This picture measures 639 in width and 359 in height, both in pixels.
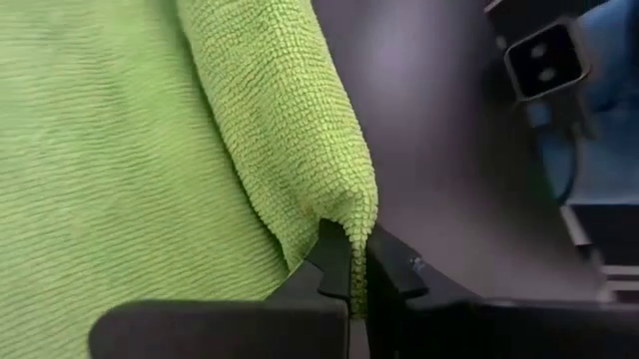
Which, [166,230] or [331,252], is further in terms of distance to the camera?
[166,230]

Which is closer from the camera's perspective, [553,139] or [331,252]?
[331,252]

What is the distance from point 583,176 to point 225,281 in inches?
10.42

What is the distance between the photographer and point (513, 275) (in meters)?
0.196

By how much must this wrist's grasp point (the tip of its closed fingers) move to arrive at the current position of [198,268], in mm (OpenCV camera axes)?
(-52, 11, 0)

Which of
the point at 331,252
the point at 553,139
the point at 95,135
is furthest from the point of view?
the point at 553,139

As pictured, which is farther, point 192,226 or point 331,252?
point 192,226

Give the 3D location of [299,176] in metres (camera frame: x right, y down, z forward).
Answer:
(-0.007, -0.002, 0.102)

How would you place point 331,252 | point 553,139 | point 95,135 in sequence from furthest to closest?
1. point 553,139
2. point 95,135
3. point 331,252

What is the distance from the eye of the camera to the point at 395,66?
0.187 m

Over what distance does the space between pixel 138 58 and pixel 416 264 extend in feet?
0.384

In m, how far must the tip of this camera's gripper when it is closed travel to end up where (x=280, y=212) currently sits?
0.026

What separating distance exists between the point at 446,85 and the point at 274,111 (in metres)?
0.146

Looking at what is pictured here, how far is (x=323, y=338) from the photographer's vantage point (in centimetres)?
3.5

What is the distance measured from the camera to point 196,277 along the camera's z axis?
0.109m

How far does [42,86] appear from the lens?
0.100 m

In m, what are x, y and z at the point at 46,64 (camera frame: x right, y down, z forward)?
(-0.087, -0.037, 0.101)

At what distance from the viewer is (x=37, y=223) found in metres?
0.092

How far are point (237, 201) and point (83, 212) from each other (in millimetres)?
48

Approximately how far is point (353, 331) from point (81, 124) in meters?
0.127

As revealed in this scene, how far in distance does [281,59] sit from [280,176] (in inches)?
1.47

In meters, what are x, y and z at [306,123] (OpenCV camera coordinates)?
(-0.005, -0.018, 0.099)

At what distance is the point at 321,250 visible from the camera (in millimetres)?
79

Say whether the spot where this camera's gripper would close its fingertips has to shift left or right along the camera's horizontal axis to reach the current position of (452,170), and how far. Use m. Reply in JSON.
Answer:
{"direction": "right", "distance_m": 0.067}

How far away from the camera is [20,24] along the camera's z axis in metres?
0.100

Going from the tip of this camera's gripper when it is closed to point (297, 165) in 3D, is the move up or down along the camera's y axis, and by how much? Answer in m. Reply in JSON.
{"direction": "up", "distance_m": 0.024}

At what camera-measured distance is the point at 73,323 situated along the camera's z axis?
9.1 centimetres
